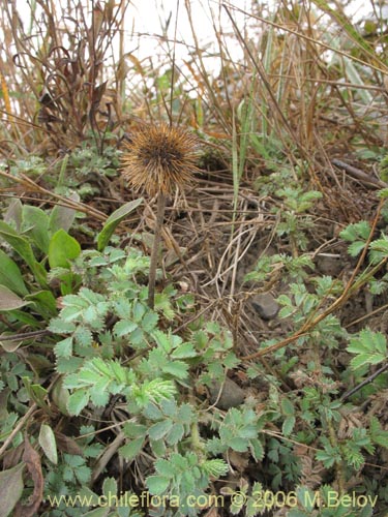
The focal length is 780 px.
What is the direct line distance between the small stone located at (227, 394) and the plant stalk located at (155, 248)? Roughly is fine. 3 inches
